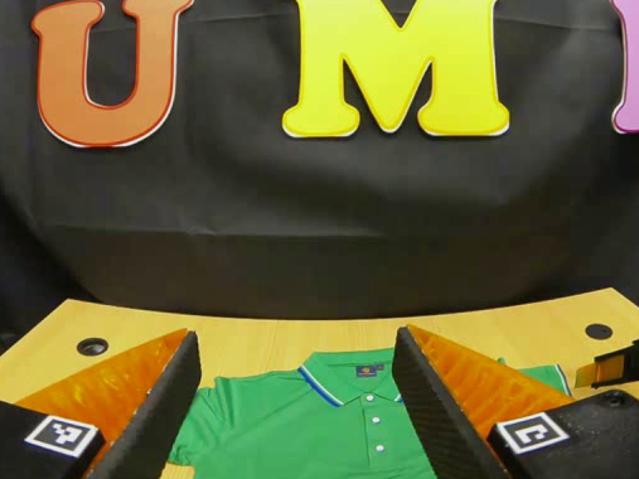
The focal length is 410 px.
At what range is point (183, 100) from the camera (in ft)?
1.78

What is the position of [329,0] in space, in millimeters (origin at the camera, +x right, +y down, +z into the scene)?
(18, -384, 482)

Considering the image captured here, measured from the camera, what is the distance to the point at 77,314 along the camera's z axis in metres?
0.63

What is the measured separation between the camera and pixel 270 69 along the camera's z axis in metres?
0.53

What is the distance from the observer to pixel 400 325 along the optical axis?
65.8 centimetres

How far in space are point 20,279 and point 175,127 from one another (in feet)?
1.62

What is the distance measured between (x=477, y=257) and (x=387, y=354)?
232 mm

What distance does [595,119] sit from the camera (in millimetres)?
515

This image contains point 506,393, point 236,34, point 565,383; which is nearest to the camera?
point 506,393

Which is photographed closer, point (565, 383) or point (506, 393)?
point (506, 393)

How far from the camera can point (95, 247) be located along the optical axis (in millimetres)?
622

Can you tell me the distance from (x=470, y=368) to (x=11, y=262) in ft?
2.72

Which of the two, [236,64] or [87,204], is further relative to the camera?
[87,204]

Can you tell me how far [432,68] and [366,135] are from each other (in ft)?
0.49

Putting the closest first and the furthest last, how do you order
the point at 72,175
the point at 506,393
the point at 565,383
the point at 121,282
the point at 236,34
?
the point at 506,393, the point at 565,383, the point at 236,34, the point at 72,175, the point at 121,282

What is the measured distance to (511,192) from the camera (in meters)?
0.57

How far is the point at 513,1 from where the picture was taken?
0.47 metres

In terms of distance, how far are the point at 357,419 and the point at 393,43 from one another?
0.57 metres

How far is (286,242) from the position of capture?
617mm

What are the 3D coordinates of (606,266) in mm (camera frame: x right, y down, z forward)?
(579, 92, 670)

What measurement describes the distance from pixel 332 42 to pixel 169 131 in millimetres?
287

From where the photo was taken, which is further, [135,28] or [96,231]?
[96,231]

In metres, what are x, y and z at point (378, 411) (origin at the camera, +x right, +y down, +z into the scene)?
(0.074, 0.247, 0.460)
